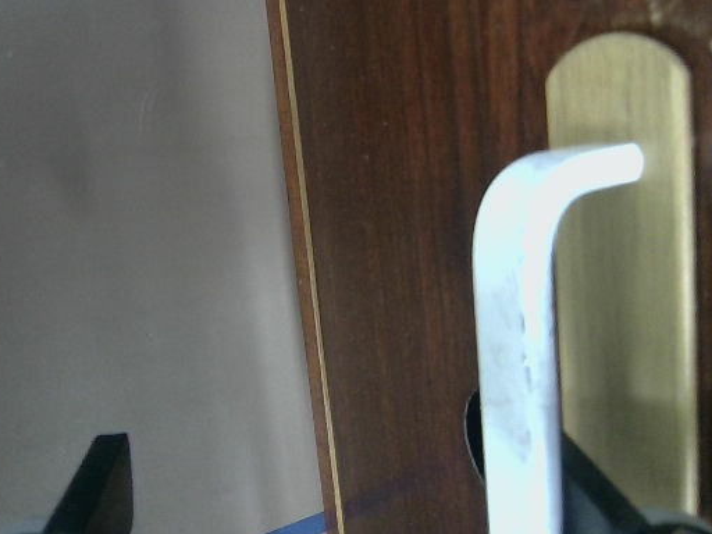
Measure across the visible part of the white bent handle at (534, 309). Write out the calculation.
Physical size ~ 7.8 cm
Edges: (488, 519), (570, 147)
Size in pixels = sqrt((570 - 488)**2 + (519 - 147)**2) = 381 px
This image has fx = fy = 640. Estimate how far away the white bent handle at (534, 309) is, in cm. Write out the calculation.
Distance from the camera = focal length * physical size / size in pixels = 640 * 7.8 / 381 = 13.1 cm
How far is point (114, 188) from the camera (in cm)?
23.8
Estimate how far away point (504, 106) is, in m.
0.16
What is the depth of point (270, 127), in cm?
26.5
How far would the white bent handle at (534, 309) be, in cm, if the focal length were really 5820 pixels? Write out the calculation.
Distance from the camera = focal length * physical size / size in pixels = 5820 * 7.8 / 381 = 119.1 cm
